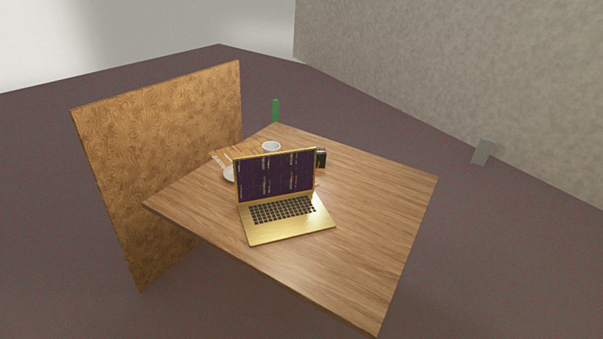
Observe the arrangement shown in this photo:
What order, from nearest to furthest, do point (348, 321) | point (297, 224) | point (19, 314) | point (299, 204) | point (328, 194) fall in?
point (348, 321) → point (297, 224) → point (299, 204) → point (328, 194) → point (19, 314)

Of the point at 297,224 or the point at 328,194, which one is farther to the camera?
the point at 328,194

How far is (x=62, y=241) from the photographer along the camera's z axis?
2148 millimetres

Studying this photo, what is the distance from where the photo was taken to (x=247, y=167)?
1.221 meters

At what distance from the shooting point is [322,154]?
1.526 m

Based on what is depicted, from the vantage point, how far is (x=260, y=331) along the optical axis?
1734 millimetres

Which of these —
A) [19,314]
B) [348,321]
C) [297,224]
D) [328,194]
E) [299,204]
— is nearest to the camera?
[348,321]

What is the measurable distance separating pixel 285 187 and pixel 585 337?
204.3cm

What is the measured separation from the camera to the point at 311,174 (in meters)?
1.353

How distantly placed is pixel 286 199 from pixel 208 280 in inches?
39.84

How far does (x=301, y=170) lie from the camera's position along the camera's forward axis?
52.16 inches

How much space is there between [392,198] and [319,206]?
13.92 inches

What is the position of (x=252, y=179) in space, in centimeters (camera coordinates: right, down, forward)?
(-19.8, 4.2, 125.7)

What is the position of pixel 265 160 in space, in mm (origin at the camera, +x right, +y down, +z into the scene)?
(-144, -36, 1237)

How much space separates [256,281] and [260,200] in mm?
905

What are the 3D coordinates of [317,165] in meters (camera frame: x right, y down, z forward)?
(0.080, -0.019, 1.562)

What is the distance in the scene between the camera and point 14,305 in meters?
1.759

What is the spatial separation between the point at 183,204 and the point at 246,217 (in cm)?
28.2

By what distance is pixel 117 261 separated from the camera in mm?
2044

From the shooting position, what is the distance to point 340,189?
1444 mm

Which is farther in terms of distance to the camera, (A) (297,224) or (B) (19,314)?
(B) (19,314)

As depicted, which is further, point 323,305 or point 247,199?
point 247,199

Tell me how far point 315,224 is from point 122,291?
4.634ft
